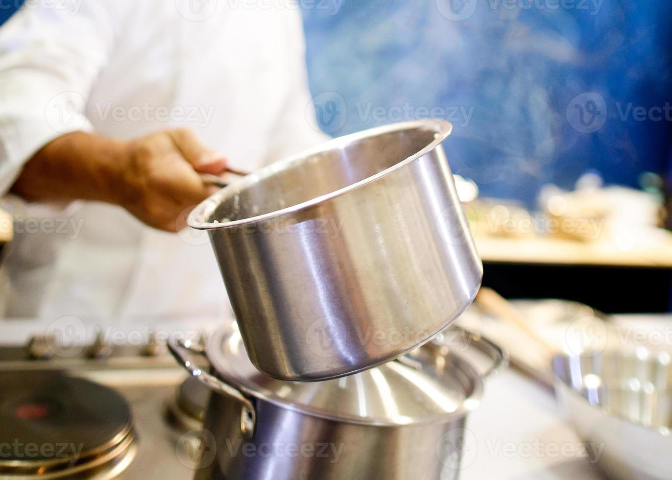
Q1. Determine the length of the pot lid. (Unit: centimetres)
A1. Roughly 19.8 cm

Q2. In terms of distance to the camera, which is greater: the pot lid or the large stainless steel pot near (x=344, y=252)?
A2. The pot lid

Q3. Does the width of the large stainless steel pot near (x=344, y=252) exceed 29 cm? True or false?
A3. False

